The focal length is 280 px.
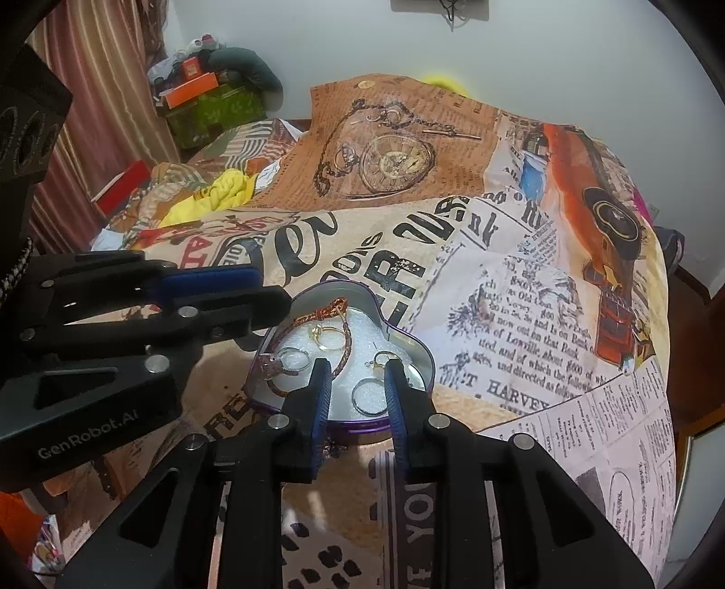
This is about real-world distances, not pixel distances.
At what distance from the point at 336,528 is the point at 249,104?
1785 millimetres

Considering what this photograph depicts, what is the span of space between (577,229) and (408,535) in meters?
0.472

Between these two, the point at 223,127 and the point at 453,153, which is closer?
the point at 453,153

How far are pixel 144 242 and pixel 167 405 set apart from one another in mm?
346

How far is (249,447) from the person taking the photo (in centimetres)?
6.6

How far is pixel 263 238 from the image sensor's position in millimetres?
257

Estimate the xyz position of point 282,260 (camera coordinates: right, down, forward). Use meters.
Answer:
(-0.068, -0.037, 0.259)

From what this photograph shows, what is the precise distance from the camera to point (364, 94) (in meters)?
0.438

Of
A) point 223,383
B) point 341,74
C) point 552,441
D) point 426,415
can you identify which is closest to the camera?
point 426,415

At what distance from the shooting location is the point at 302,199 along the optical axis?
0.463m

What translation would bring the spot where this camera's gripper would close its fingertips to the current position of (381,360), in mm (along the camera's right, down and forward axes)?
(15, -1, 31)

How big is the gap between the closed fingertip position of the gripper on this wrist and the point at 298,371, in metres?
0.039

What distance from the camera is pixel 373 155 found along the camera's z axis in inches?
17.24

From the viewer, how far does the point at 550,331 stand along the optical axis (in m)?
0.170

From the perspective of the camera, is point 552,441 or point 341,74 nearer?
point 552,441

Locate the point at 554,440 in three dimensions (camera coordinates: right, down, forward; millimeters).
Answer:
(127, 89, 126)

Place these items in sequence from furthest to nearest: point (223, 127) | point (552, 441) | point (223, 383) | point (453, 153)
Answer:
point (223, 127) → point (453, 153) → point (223, 383) → point (552, 441)

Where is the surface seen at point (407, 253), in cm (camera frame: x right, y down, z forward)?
(4.3, -3.6, 21.7)

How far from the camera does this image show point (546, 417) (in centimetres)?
13.7

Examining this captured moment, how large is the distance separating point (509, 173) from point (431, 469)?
0.425m

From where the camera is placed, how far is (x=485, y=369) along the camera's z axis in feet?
0.546

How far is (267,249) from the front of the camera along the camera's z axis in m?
0.256

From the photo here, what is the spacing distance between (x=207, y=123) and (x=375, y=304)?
1.519 metres

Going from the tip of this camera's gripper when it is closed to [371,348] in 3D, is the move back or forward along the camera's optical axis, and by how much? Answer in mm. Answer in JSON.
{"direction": "forward", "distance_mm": 35}

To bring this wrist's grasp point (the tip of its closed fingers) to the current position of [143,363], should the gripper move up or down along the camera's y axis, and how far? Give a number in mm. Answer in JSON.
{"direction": "up", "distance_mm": 20}

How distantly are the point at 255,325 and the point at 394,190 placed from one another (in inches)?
14.37

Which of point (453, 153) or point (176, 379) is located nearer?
point (176, 379)
